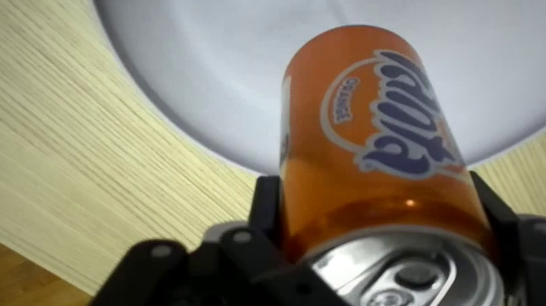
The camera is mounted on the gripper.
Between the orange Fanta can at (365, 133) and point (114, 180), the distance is 22 cm.
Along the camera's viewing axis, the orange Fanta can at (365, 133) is 14 cm out.
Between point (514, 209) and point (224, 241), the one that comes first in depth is point (224, 241).
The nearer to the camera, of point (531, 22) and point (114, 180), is point (531, 22).
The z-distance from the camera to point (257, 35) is 25 cm.
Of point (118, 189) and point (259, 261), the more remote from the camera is point (118, 189).
